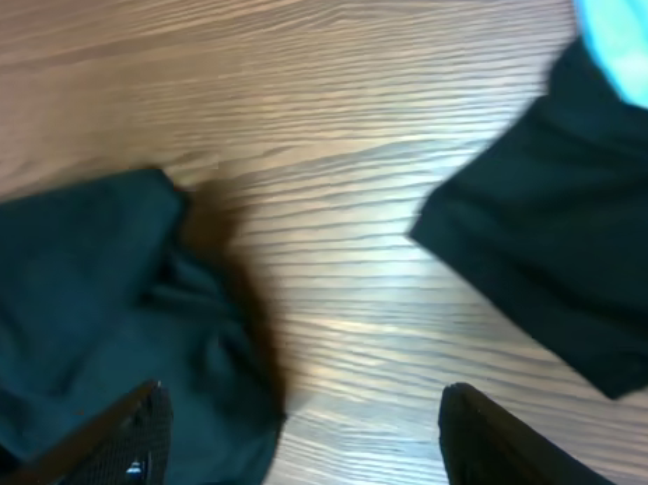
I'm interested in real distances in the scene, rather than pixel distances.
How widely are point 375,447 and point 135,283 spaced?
0.192 metres

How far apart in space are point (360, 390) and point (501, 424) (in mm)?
248

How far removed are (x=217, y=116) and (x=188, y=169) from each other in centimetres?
4.7

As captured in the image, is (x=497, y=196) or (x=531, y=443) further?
(x=497, y=196)

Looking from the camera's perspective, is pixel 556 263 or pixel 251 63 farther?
pixel 251 63

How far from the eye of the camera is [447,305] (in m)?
0.287

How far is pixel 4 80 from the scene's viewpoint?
1.348ft

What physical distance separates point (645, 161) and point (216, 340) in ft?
0.833

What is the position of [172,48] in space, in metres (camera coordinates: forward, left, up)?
(0.345, 0.118, 0.151)

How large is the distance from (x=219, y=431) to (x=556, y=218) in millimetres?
229

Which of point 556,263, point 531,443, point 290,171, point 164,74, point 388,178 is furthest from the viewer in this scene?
point 164,74

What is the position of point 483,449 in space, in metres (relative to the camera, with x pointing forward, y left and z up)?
(0.075, -0.026, -0.034)

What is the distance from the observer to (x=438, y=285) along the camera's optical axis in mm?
288

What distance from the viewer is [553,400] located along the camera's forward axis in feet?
0.887

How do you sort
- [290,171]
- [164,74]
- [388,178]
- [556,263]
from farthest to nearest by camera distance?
[164,74], [290,171], [388,178], [556,263]

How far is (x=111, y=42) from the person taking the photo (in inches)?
14.38

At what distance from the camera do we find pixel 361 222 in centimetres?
30.3

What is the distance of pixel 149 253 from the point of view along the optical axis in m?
0.262

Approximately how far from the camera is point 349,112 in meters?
0.301

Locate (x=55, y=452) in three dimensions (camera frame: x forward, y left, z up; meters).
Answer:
(0.060, 0.037, -0.029)

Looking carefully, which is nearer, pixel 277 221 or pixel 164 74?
pixel 277 221

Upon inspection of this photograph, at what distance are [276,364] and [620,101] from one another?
264 mm

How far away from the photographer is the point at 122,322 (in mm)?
259
